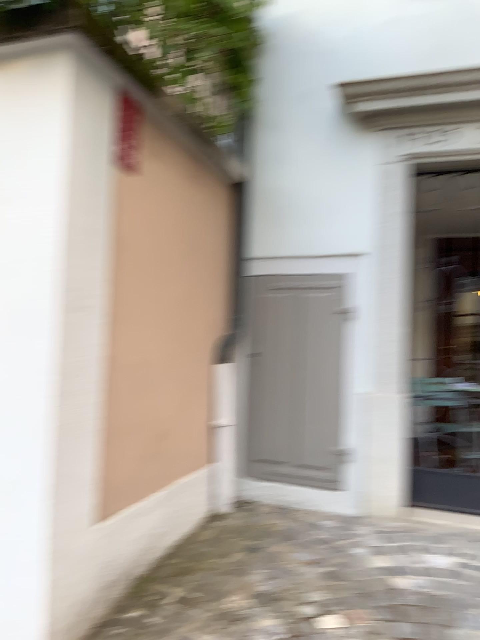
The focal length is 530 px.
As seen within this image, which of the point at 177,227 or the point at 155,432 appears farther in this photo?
the point at 177,227

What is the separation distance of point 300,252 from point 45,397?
193 cm

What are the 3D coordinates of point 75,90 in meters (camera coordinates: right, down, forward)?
(-0.56, -0.76, 1.82)

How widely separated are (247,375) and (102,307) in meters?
1.59

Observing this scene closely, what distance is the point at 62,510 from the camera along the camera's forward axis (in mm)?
1762

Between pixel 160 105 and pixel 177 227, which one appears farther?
pixel 177 227

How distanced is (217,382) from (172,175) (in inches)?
44.5

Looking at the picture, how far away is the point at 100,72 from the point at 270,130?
1.77 meters

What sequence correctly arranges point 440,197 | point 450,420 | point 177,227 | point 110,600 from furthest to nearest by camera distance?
point 440,197, point 450,420, point 177,227, point 110,600

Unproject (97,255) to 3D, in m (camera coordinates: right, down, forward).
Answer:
(-0.48, -0.20, 1.83)

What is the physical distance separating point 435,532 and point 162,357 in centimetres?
167

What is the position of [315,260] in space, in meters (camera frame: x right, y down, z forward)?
(0.46, -0.32, 3.25)

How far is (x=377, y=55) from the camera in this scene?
3162 mm

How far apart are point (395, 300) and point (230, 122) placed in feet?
4.37

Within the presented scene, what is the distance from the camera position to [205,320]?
273 centimetres

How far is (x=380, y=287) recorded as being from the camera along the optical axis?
3.07m

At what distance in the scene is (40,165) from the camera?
73.5 inches

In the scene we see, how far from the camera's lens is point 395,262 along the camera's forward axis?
302 cm

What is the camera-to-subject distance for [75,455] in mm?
1771

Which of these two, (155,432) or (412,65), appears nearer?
(155,432)

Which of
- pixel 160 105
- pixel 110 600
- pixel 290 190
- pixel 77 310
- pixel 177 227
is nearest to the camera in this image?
pixel 77 310

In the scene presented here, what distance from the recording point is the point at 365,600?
2.12 metres

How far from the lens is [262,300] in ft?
11.1
